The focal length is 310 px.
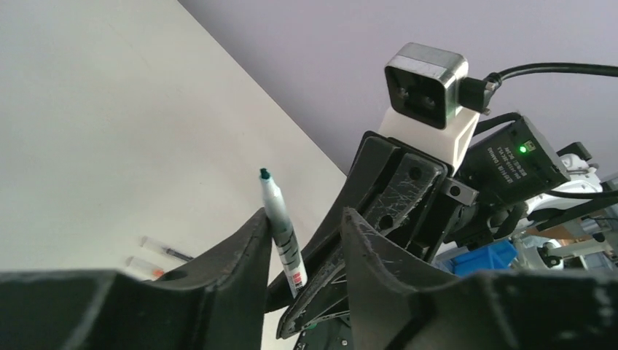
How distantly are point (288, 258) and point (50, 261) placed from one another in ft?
1.138

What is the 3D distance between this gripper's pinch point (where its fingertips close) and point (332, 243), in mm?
42

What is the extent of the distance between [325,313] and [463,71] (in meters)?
0.157

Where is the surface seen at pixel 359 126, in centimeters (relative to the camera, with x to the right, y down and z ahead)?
(12.4, -12.5, 79.2)

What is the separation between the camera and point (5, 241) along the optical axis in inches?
12.99

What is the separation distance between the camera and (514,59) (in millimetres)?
604

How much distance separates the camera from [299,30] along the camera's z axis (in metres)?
0.728

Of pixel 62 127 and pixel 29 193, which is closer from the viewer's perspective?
pixel 29 193

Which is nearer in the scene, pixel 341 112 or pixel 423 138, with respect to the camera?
pixel 423 138

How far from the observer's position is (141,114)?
51.5 cm

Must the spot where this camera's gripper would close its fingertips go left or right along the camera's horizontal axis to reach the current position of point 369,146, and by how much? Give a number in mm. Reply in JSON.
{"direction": "right", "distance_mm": 40}

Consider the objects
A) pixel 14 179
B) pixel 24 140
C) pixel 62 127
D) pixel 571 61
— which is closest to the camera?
pixel 14 179

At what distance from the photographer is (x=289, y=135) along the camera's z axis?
748 mm

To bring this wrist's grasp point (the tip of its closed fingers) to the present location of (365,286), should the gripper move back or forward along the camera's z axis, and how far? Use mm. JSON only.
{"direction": "back", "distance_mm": 66}

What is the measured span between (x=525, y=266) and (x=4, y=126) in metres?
1.524

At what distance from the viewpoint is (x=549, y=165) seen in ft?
0.698

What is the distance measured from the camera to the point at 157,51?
0.611m

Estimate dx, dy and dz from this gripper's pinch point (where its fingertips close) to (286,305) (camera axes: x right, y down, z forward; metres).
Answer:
(-0.012, 0.053, 0.021)

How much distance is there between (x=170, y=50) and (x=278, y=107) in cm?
26.7

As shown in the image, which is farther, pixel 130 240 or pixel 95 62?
pixel 95 62

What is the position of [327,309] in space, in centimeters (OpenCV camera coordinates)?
(1.0, 7.8, 18.1)

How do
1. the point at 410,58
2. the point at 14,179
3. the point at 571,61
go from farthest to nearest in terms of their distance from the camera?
1. the point at 571,61
2. the point at 14,179
3. the point at 410,58

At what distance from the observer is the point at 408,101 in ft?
0.645

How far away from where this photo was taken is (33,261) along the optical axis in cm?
33.6

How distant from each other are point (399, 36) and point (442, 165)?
1.860 feet

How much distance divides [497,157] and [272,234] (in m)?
0.187

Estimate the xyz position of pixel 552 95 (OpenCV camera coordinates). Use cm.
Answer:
(47.5, -15.7, 60.9)
